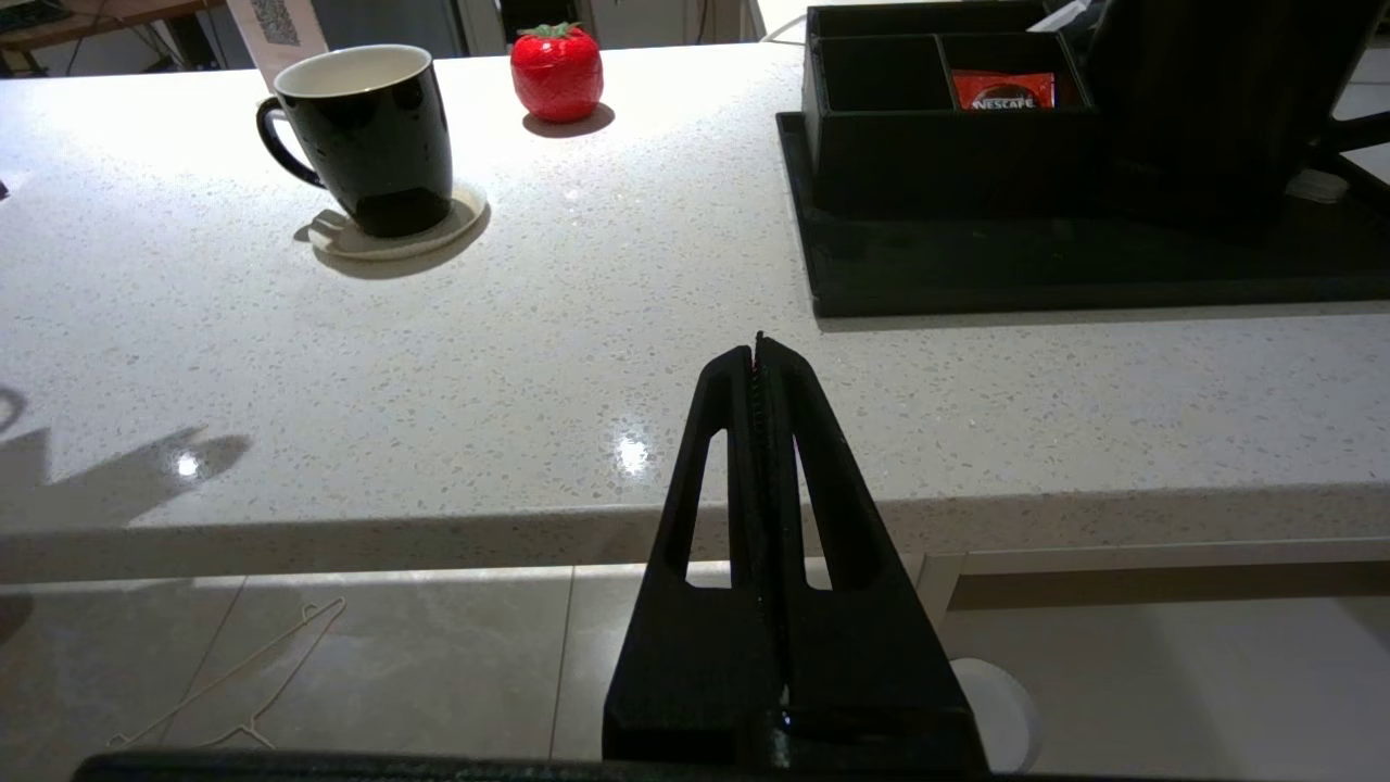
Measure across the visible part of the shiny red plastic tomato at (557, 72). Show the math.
Physical size ≈ 6.8 cm
Edge pixels: (514, 78), (600, 68)
Apparent size = √((600 − 514)² + (78 − 68)²) = 87 px
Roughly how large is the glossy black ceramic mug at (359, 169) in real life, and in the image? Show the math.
Physical size ≈ 11.8 cm
Edge pixels: (338, 51), (372, 235)
Apparent size = √((372 − 338)² + (235 − 51)²) = 187 px
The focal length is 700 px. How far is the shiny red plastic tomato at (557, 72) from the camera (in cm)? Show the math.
Distance = focal length × physical size ÷ apparent size = 700 × 6.8 ÷ 87 = 54.7 cm
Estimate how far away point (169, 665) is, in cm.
113.5
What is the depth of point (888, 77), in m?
0.446
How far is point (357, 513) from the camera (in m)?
0.281
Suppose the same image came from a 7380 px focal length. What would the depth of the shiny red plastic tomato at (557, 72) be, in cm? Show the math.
Distance = focal length × physical size ÷ apparent size = 7380 × 6.8 ÷ 87 = 576.8 cm
